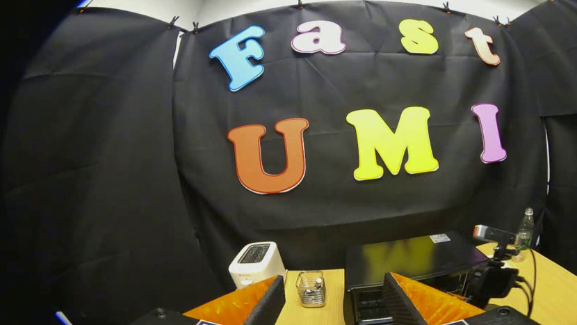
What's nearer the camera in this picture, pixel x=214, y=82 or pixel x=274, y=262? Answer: pixel x=274, y=262
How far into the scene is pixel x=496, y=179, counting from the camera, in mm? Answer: 606
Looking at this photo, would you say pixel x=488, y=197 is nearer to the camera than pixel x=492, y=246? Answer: No.
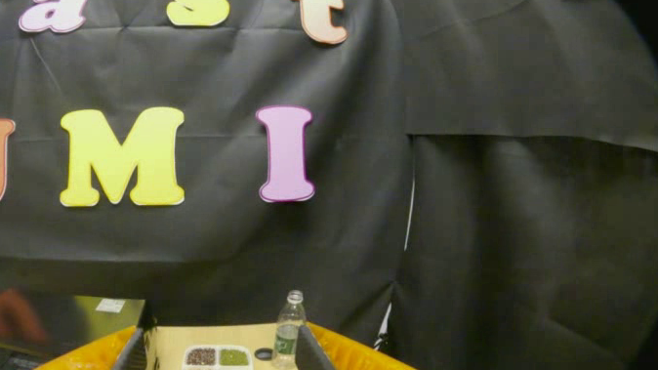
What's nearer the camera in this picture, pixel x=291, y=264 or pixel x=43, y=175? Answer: pixel x=43, y=175
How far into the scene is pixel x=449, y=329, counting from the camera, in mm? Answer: 805
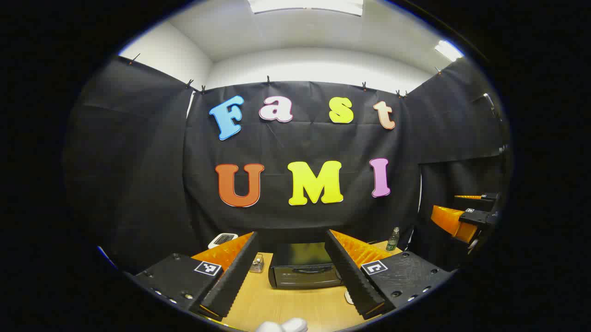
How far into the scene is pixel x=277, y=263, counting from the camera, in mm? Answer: 410
